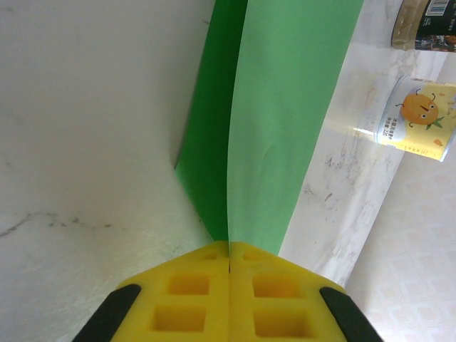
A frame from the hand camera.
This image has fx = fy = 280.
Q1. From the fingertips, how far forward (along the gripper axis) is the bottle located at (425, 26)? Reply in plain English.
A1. In the pointing direction, the distance still to close between the jaws and the bottle located at (425, 26) is 14.9 cm.

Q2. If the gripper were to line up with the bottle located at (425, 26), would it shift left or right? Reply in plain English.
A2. To grasp the bottle located at (425, 26), the jaws have to slide right.

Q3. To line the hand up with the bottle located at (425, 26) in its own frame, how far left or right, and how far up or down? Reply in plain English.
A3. In the end effector's frame, pointing the fingers straight at the bottle located at (425, 26) calls for a shift of 13.3 cm to the right and 6.5 cm up.

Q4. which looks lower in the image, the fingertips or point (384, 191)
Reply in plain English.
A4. The fingertips are lower in the image.

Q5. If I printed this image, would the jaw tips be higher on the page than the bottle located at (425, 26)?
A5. No.

